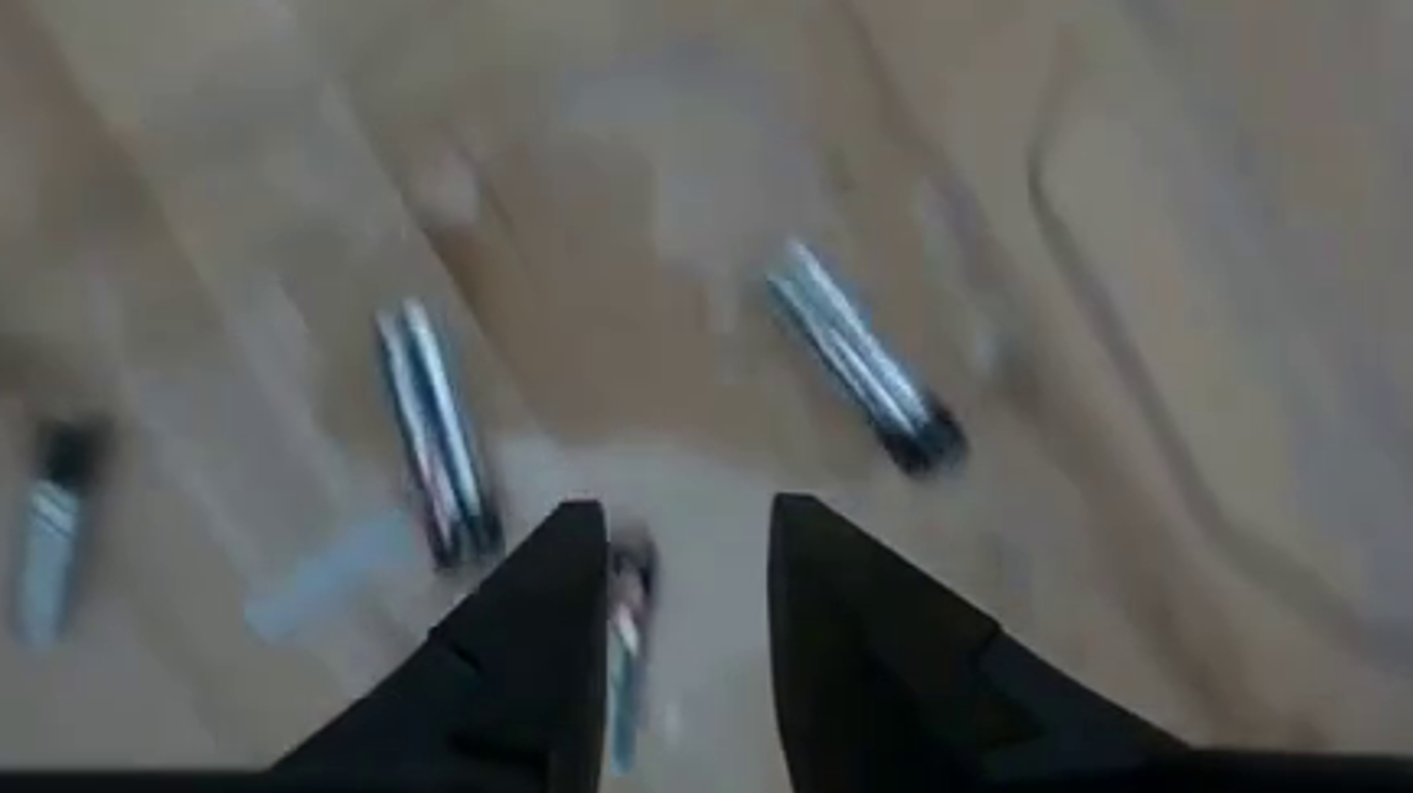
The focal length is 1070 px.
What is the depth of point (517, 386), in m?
0.205
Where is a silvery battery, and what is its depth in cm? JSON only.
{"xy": [451, 491], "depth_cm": 20.8}
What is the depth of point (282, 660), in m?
0.212
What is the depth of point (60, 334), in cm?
20.4
